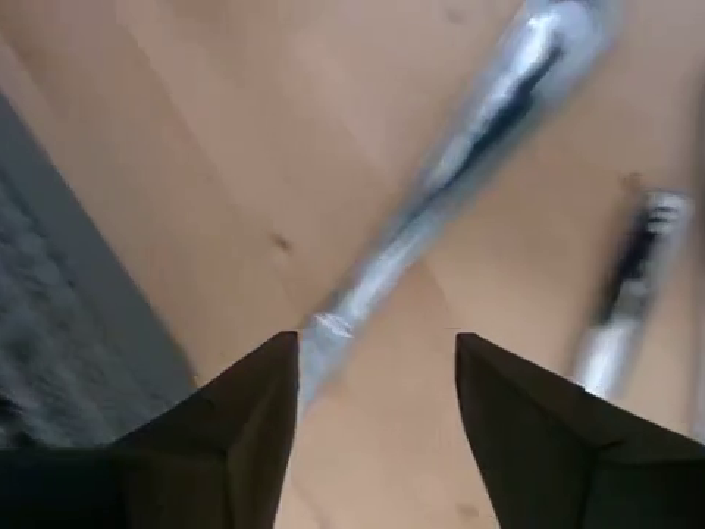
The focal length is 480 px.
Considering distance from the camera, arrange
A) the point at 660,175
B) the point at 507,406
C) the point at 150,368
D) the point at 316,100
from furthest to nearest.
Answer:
the point at 150,368 > the point at 316,100 > the point at 660,175 > the point at 507,406

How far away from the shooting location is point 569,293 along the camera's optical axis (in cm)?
13.4

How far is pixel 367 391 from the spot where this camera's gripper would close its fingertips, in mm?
61

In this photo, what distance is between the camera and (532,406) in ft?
0.248

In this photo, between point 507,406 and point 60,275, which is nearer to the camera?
point 507,406

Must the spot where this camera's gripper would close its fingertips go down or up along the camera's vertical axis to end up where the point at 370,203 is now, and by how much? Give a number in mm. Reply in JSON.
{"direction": "up", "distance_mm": 39}

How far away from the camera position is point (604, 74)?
11.7 centimetres

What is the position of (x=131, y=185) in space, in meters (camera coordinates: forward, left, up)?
(0.177, 0.083, 0.030)

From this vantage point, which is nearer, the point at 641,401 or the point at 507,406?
the point at 507,406

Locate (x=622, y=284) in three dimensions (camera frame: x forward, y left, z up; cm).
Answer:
(12.8, -7.2, -0.5)

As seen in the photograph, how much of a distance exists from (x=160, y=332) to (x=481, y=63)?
0.147 metres

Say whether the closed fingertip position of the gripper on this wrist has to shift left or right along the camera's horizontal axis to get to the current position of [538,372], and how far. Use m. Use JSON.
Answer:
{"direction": "right", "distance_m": 0.024}

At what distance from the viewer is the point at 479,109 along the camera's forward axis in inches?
4.97

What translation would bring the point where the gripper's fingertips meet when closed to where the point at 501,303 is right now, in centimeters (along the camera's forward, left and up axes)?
(3.2, -3.6, 0.9)

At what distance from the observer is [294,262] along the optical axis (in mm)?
162

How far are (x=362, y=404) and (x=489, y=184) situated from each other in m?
0.087

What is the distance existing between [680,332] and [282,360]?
10.8 centimetres

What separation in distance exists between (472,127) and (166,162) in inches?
4.20

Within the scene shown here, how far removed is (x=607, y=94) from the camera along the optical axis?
11.8 cm

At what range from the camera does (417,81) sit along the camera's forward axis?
133mm

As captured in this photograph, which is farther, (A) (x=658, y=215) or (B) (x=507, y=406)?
(A) (x=658, y=215)

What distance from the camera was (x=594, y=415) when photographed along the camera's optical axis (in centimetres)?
6.6

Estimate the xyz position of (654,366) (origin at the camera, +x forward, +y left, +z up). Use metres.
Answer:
(0.132, -0.083, -0.028)

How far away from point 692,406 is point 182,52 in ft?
0.610

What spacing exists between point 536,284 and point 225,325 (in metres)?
0.111

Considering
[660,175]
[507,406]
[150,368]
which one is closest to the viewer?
[507,406]

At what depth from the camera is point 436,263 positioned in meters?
0.144
